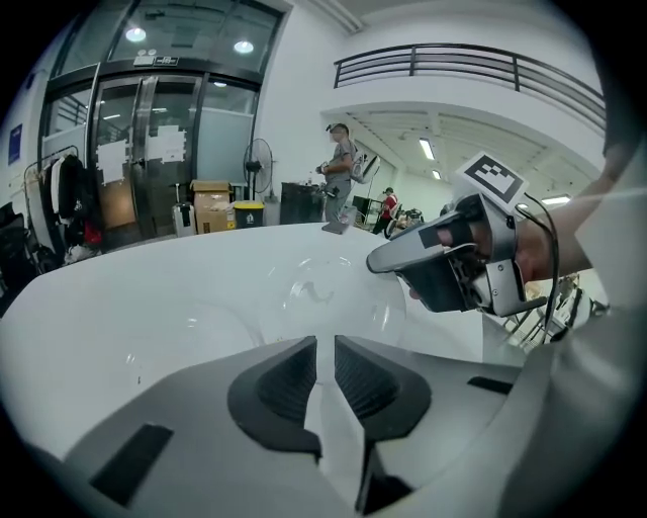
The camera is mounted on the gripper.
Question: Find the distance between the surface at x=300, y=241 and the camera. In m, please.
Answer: 0.413 m

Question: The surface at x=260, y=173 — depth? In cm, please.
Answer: 217.2 cm

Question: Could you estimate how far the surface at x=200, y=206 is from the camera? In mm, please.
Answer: 1575 mm

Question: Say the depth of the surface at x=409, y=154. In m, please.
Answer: 3.800 m

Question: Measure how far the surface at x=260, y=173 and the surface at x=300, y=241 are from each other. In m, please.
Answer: 2.424 m

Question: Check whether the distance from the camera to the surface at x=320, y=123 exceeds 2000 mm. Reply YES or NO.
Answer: YES

